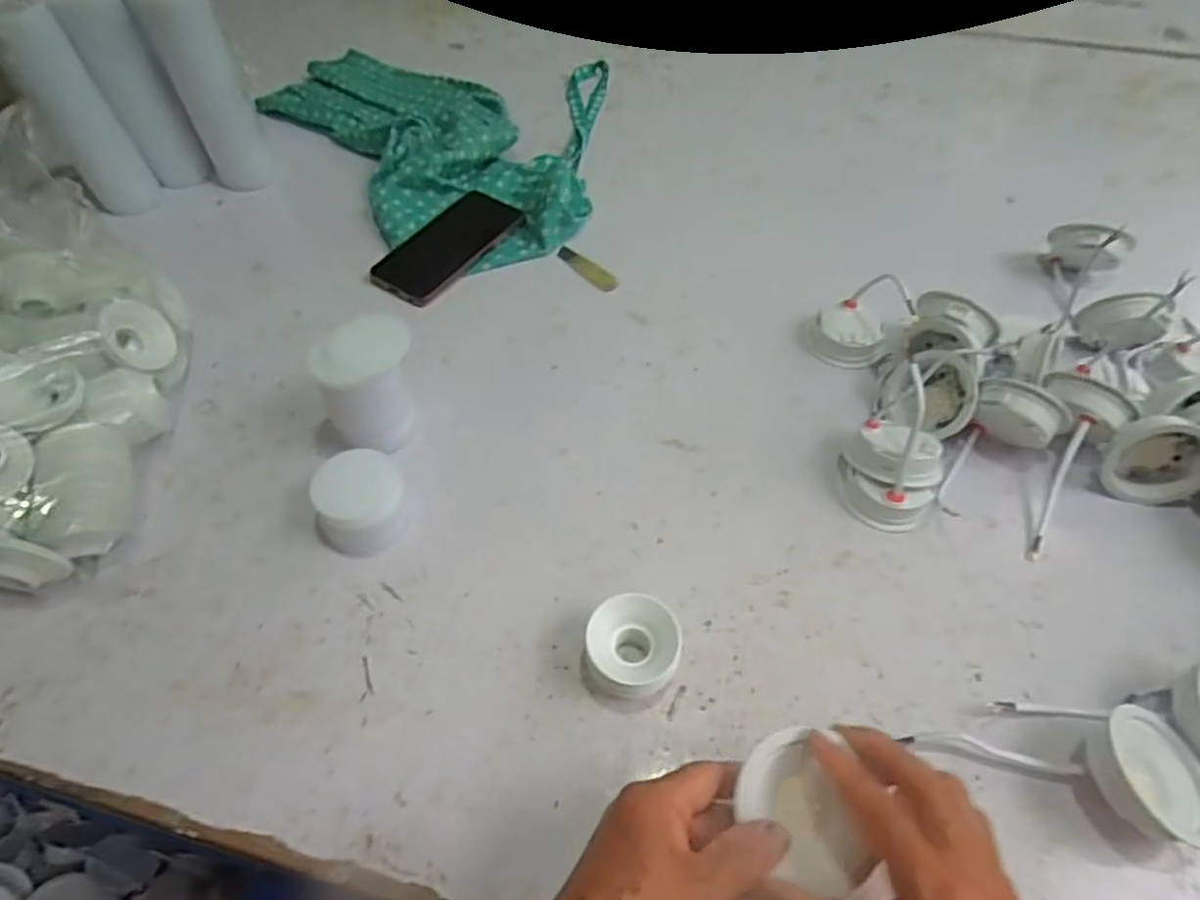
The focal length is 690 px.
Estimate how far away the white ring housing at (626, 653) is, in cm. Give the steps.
Edges: (632, 592), (632, 701)
Real span across the view ~ 6.8 cm
Span in pixels = 701 - 592 = 109 px
Depth = focal length * real span / span in pixels = 690 * 6.8 / 109 = 43.0 cm
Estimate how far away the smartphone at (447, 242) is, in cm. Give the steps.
Edges: (390, 293), (503, 202)
Real span across the view ~ 14.9 cm
Span in pixels = sqrt((503 - 390)**2 + (293 - 202)**2) = 145 px
Depth = focal length * real span / span in pixels = 690 * 14.9 / 145 = 70.9 cm
